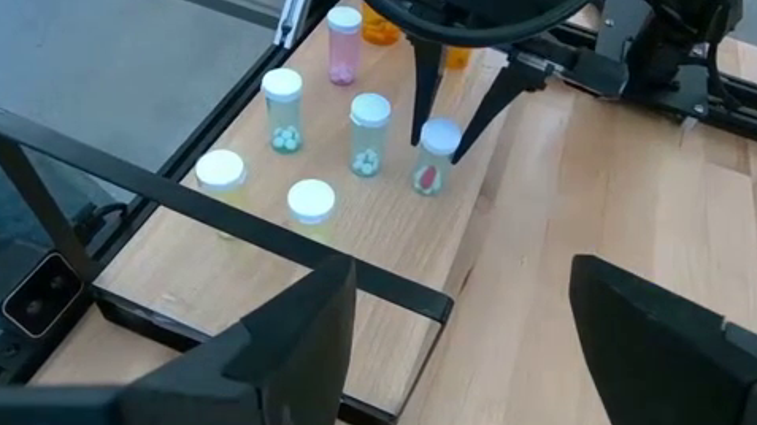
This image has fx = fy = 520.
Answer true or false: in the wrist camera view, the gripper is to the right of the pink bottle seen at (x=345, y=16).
true
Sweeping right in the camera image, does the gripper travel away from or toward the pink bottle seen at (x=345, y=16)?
away from
